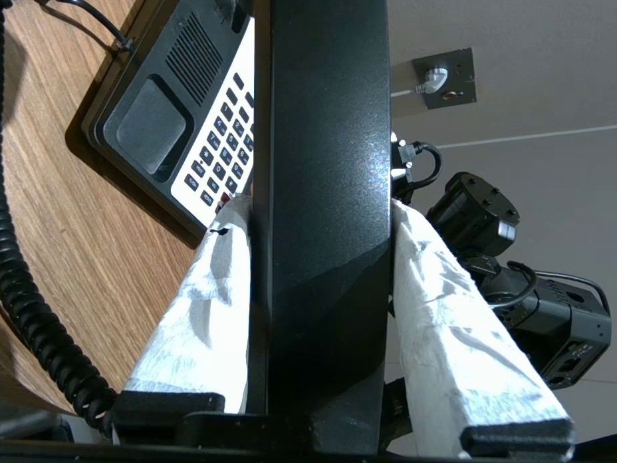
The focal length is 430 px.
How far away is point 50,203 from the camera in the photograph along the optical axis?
0.262 meters

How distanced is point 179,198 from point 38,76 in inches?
4.66

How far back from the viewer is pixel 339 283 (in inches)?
3.81

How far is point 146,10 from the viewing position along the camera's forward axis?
1.001 ft

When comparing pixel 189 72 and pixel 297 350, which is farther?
pixel 189 72

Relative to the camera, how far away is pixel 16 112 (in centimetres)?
23.9

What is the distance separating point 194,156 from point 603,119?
862 millimetres

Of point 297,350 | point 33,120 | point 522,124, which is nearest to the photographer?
point 297,350

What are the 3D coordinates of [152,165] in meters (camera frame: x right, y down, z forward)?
(-0.108, -0.045, 0.295)

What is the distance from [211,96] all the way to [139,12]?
0.252ft

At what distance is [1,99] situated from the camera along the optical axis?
222 millimetres

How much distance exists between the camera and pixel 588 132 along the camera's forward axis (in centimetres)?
90.6

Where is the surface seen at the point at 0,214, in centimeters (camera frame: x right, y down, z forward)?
(-15.6, -0.9, 21.0)

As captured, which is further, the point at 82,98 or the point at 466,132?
the point at 466,132

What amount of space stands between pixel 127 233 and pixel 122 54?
4.93 inches

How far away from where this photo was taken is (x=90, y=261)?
290 millimetres

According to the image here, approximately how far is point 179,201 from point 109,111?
0.082m

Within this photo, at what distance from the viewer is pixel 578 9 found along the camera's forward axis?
59.5 centimetres

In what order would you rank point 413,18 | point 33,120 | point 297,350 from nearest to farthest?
point 297,350 < point 33,120 < point 413,18

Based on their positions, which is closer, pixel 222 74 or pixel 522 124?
pixel 222 74

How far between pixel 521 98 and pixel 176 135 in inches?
28.31

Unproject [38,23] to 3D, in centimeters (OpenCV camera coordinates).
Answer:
(-16.1, -12.4, 24.8)

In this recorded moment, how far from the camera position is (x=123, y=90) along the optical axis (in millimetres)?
269
